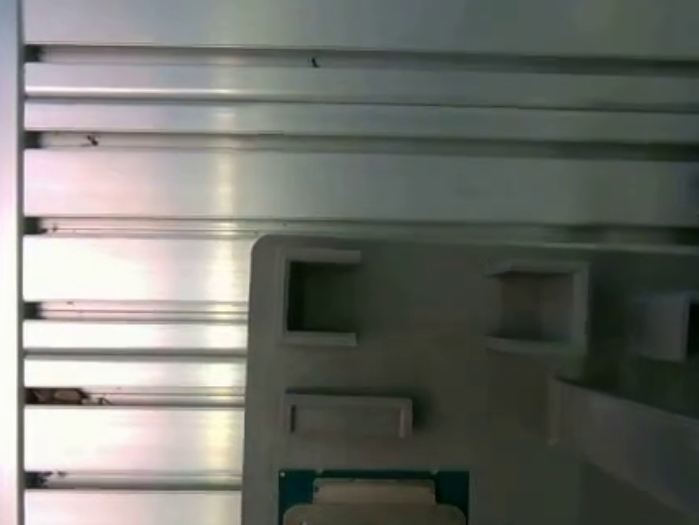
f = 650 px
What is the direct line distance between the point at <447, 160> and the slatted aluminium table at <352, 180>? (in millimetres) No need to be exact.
45 millimetres
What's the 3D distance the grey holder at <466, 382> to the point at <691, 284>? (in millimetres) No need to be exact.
116 millimetres
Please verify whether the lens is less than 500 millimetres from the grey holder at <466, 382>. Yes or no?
yes
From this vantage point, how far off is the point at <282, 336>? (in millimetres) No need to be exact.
254 millimetres
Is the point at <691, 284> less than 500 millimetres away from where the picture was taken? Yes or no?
yes
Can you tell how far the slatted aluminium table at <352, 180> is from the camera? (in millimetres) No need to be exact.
305 millimetres
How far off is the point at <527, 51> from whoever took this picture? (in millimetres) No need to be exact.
313 millimetres
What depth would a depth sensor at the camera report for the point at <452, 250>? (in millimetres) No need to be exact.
299 millimetres
